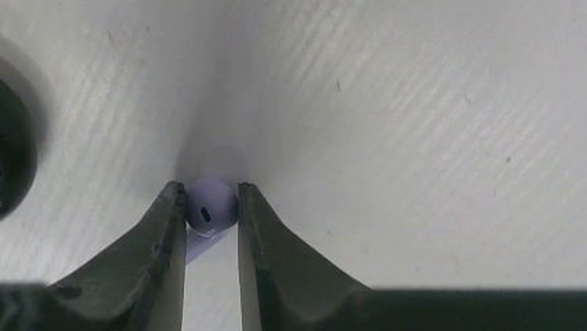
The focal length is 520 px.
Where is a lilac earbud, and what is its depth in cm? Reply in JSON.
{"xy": [211, 199], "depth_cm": 14.9}
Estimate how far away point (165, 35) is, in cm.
13.3
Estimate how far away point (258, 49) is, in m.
0.135
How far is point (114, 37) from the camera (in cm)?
13.3
